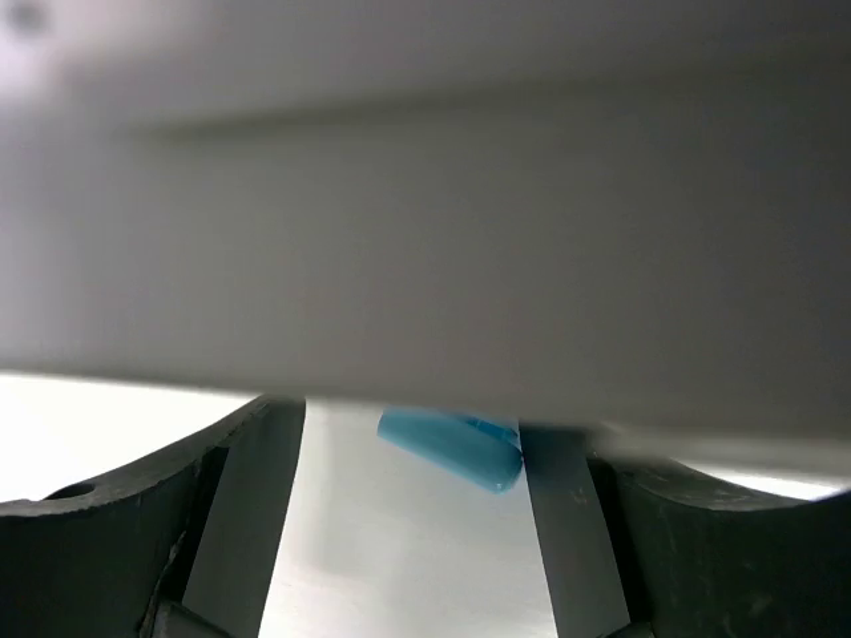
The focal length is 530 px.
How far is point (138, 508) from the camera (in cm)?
6.7
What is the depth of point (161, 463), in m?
0.089
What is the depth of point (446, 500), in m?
0.164
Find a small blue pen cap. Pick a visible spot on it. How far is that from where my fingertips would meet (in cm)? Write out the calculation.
Where the fingertips would meet: at (409, 390), depth ≈ 14.9 cm
Small blue pen cap: at (476, 448), depth ≈ 14.2 cm
Forward = object depth − fingertip depth = 14.2 − 14.9 = -0.7 cm
Right of the fingertips ≈ 1.8 cm
Down from the fingertips ≈ 1.5 cm
Total distance = √(forward² + right² + down²) = √((-0.7)² + 1.8² + 1.5²) = 2.4 cm
